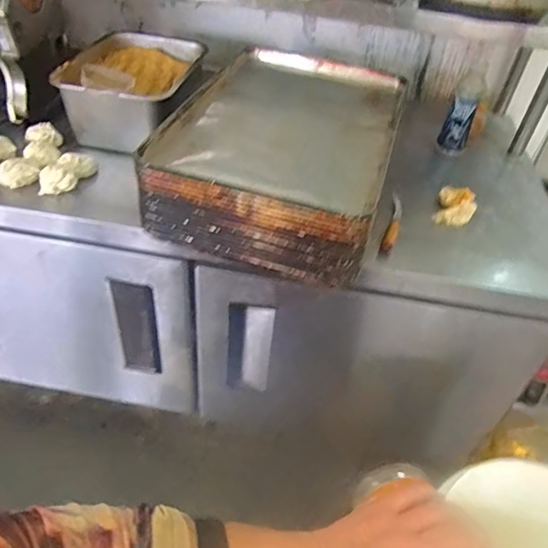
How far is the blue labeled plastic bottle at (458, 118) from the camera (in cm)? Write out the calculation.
Opposite edges: (478, 71), (447, 153)
Actual span ≈ 20.9 cm
Span in the image = √((478 - 447)² + (153 - 71)²) = 88 px
Focal length ≈ 490 px
Distance from the camera = focal length × actual span / span in the image = 490 × 20.9 / 88 = 116.4 cm
